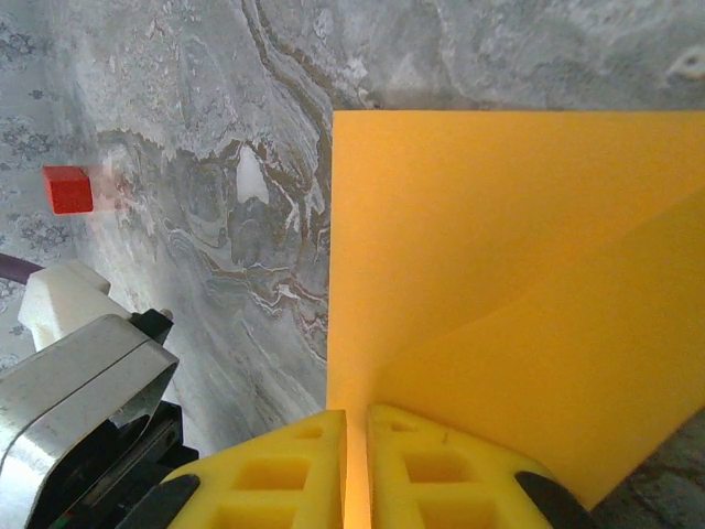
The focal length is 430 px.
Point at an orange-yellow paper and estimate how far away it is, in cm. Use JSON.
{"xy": [483, 223], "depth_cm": 6.8}
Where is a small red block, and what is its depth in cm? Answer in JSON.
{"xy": [69, 195], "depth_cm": 37.3}
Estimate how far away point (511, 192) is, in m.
0.063
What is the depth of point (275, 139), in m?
0.117
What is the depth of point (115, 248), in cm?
33.5
